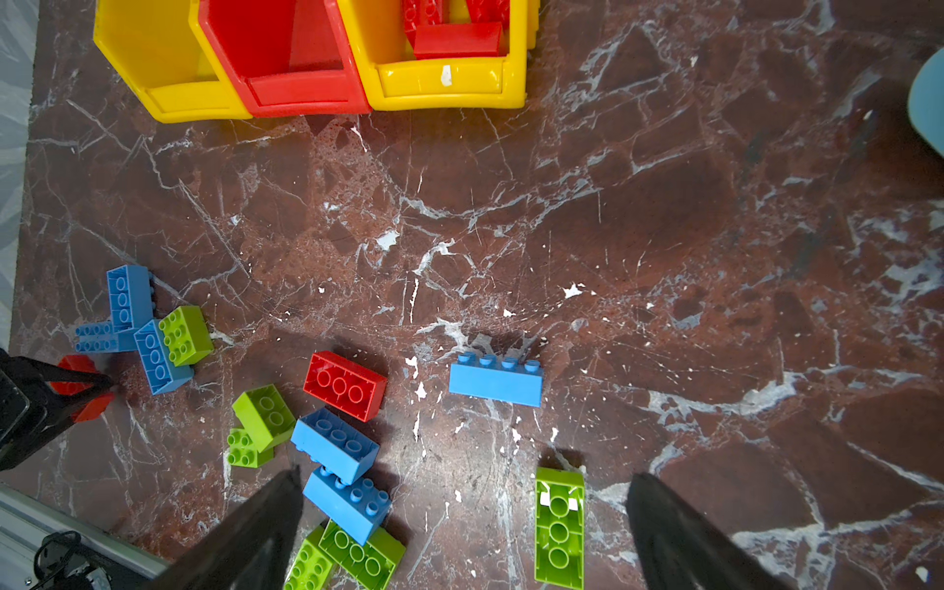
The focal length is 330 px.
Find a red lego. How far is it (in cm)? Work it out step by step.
Location: (342, 384)
Opposite edges: (334, 406), (355, 363)
Size in the image = sqrt((355 - 334)**2 + (406 - 363)**2) = 48 px
Actual size ~ 3.9 cm
Depth = focal length * actual size / size in the image = 330 * 3.9 / 48 = 26.8 cm
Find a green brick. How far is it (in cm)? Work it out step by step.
Location: (562, 490)
Opposite edges: (536, 528), (584, 529)
Size in the image = sqrt((584 - 536)**2 + (529 - 528)**2) = 48 px
Actual size ~ 3.2 cm
Depth = focal length * actual size / size in the image = 330 * 3.2 / 48 = 22.0 cm
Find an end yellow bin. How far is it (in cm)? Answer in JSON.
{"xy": [149, 33], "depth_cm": 31.0}
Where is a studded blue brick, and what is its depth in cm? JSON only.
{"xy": [326, 437], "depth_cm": 27.1}
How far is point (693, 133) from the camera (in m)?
0.23
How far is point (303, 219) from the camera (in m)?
0.31
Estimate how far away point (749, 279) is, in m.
0.21
